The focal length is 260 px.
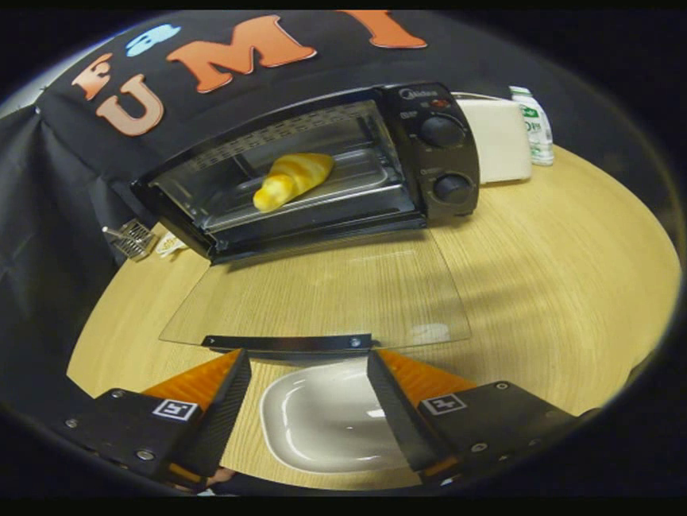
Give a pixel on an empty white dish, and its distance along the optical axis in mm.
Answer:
(322, 424), 155 mm

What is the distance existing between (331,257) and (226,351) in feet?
0.529

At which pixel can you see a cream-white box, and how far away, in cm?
[500, 141], 24.7 cm

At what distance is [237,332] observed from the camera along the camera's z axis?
0.819 feet

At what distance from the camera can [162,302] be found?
342 mm

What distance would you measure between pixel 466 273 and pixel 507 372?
11.1 cm

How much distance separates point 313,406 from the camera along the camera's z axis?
16.8cm

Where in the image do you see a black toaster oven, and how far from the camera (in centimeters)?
(434, 159), 19.9 centimeters

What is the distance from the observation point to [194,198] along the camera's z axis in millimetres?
287

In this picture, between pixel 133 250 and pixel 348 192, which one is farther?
pixel 133 250

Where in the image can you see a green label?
(534, 125)

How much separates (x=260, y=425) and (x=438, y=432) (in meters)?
0.175

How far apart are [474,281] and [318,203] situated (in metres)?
0.176

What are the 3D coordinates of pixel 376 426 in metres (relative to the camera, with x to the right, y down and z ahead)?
(0.029, 0.134, 0.145)

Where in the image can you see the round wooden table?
(569, 285)

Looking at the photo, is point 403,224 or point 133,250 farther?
point 133,250

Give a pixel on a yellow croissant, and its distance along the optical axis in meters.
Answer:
(291,179), 0.263 meters

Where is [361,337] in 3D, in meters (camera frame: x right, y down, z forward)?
(0.014, 0.063, 0.174)

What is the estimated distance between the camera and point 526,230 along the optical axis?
0.760 ft

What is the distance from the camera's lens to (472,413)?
2.60 inches

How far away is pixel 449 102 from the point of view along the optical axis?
0.155 meters

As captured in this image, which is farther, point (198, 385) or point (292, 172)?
point (292, 172)

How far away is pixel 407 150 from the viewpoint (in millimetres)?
198
